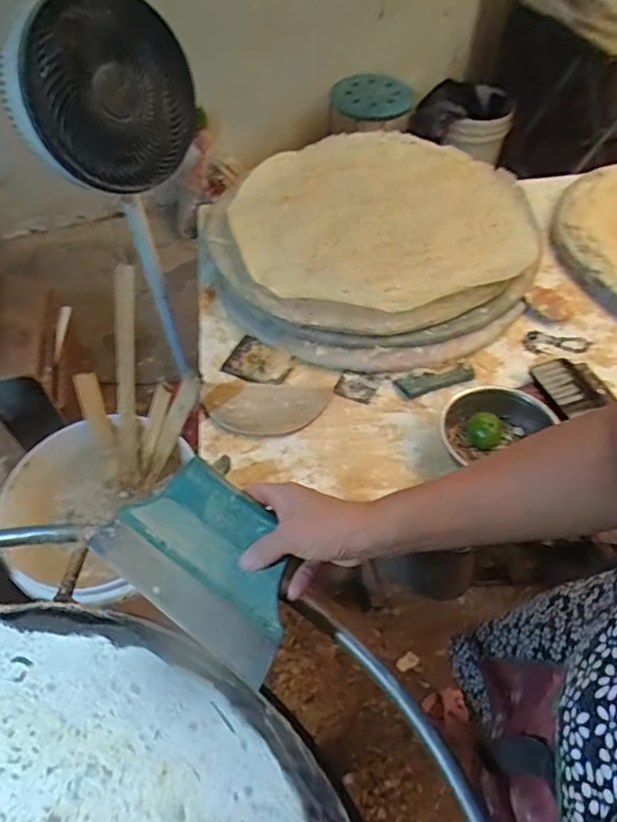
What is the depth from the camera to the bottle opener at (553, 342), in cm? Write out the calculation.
Edge pixels: (522, 339), (588, 349)
Actual size across the view ≈ 11.6 cm
Size in pixels = √((588 - 522)² + (349 - 339)²) = 67 px
Focal length ≈ 550 px
Depth = focal length · actual size / size in pixels = 550 · 11.6 / 67 = 95.2 cm
